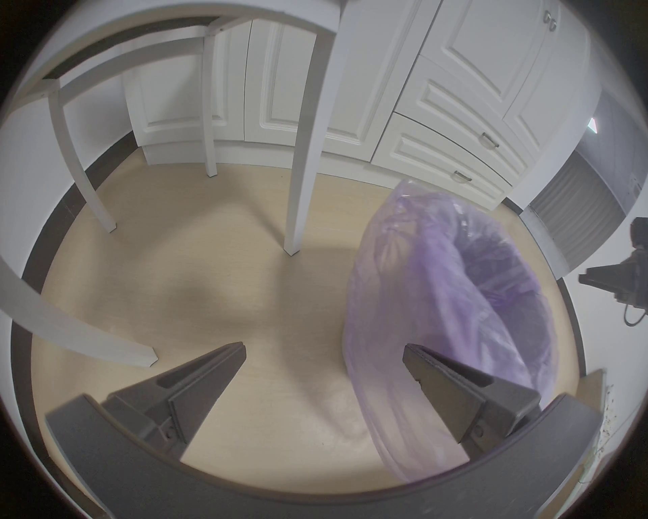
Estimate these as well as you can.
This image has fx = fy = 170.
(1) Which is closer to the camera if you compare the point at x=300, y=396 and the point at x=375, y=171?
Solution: The point at x=300, y=396
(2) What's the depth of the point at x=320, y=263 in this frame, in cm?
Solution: 37.0 cm
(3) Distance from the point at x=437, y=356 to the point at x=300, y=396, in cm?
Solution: 24.4 cm
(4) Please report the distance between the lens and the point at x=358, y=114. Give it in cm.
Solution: 39.5 cm
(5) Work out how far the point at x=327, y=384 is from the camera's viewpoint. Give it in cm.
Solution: 24.5 cm
